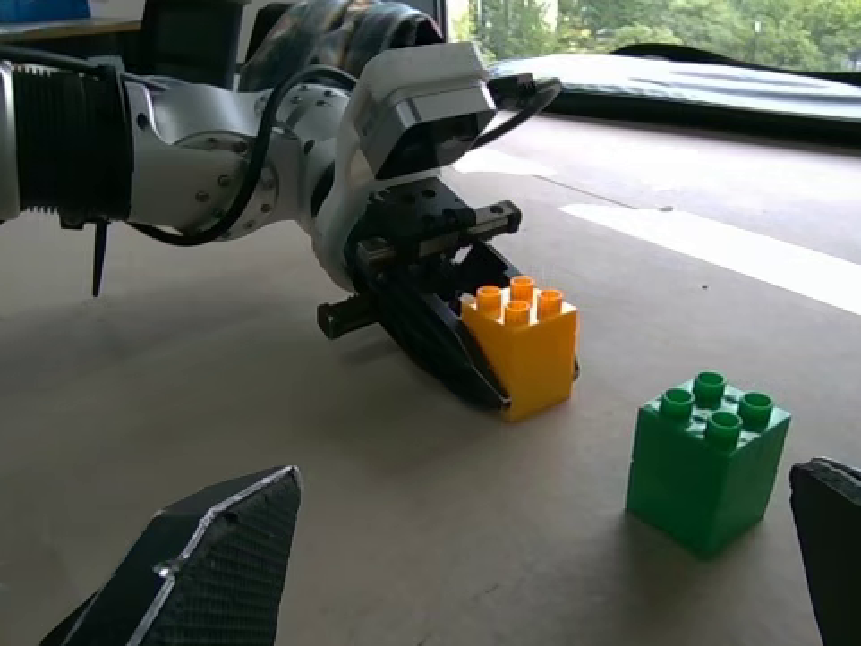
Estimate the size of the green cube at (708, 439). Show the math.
Actual size ~ 4.8 cm
Opposite edges: (679, 541), (725, 382)
Size in pixels = sqrt((725 - 679)**2 + (541 - 382)**2) = 166 px
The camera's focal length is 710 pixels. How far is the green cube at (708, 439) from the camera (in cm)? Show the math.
Distance from the camera = focal length * actual size / size in pixels = 710 * 4.8 / 166 = 20.5 cm
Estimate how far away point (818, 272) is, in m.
0.375
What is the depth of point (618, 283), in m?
0.367
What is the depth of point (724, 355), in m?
0.300
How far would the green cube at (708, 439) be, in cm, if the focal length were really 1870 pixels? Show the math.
Distance from the camera = focal length * actual size / size in pixels = 1870 * 4.8 / 166 = 54.1 cm
